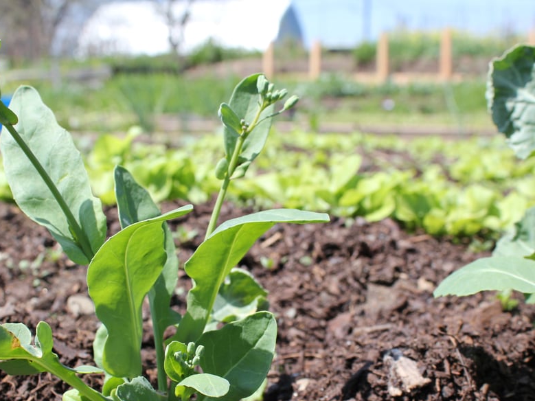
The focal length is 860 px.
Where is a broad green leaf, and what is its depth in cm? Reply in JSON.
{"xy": [525, 283], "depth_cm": 66.1}
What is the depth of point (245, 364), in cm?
61.7
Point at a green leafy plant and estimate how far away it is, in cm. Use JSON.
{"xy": [123, 288], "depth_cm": 59.3}
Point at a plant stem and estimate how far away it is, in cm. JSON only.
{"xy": [55, 193], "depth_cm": 59.7}
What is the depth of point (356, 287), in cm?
95.1
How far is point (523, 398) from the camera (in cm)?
74.0
